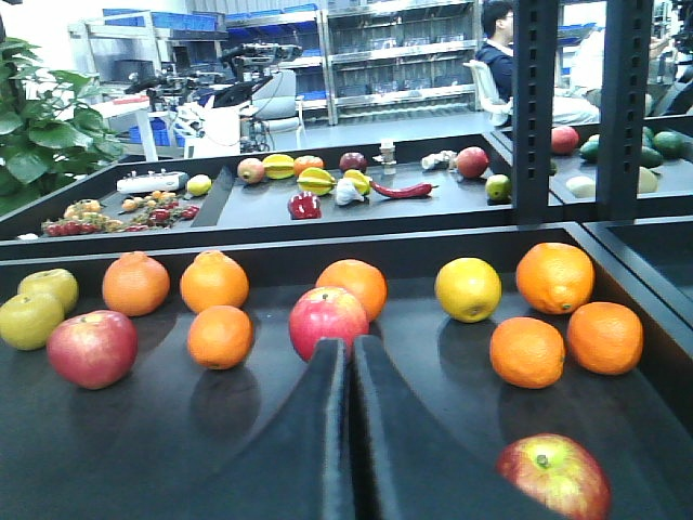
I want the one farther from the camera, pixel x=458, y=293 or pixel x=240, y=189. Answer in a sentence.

My answer is pixel x=240, y=189.

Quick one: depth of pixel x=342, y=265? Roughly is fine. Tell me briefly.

28 in, roughly.

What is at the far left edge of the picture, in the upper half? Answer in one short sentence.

It is a plant with large green leaves.

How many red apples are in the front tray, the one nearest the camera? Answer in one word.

Three

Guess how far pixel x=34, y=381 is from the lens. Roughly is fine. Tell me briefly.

Around 26 in.

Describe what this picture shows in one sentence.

A dark gripper reaches over a black tray of apples, oranges and other round fruit, with more trays of produce, shelves and a seated person in the background.

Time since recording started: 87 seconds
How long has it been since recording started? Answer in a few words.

87 seconds

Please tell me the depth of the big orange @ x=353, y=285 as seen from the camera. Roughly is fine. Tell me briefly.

Maybe 27 in.

